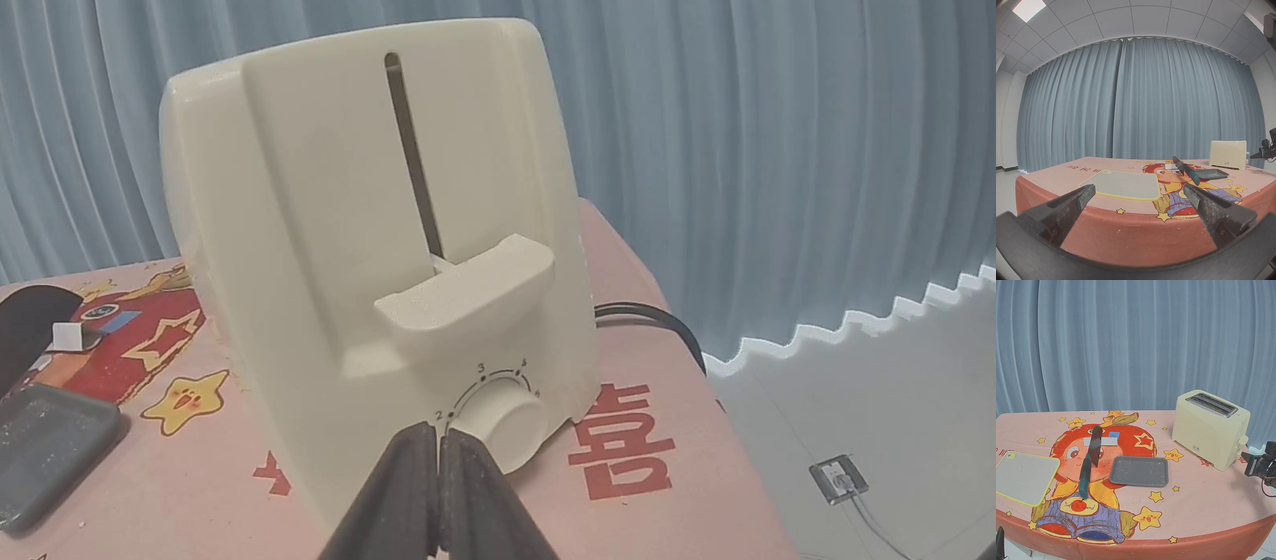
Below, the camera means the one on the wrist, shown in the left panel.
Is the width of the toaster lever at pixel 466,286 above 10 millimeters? Yes
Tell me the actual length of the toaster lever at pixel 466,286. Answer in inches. 2 inches
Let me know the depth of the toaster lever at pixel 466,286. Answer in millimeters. 106 millimeters
